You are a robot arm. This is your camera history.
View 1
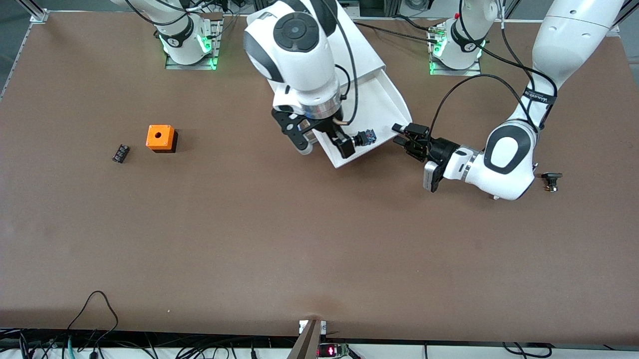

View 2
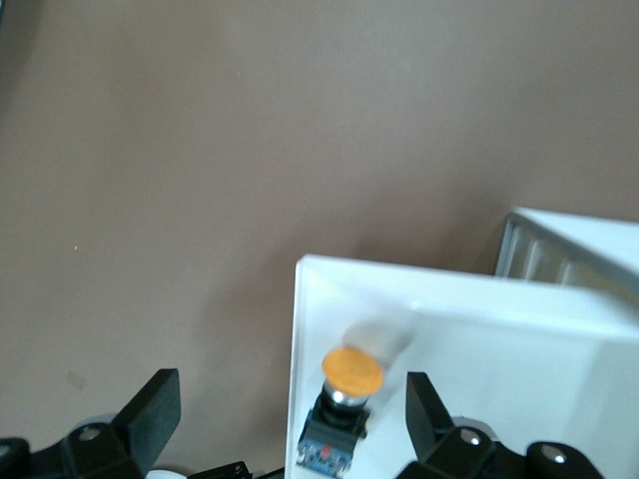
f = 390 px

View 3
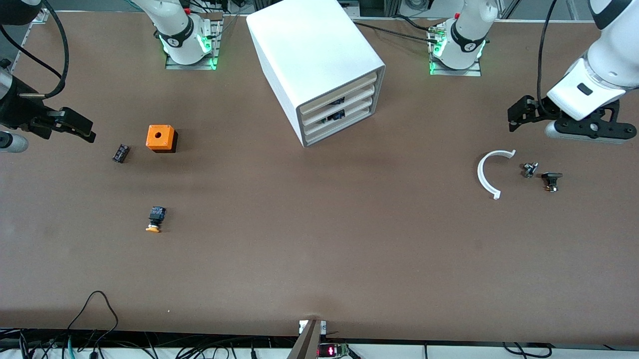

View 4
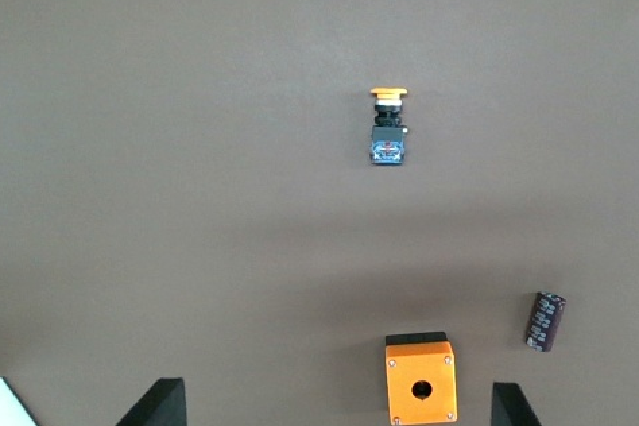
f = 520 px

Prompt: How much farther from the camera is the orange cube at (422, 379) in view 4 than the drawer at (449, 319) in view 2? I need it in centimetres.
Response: 33.9 cm

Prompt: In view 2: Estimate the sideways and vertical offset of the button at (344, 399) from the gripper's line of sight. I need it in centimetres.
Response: right: 2.5 cm, then down: 4.5 cm

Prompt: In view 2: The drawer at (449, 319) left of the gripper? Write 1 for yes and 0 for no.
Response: 0

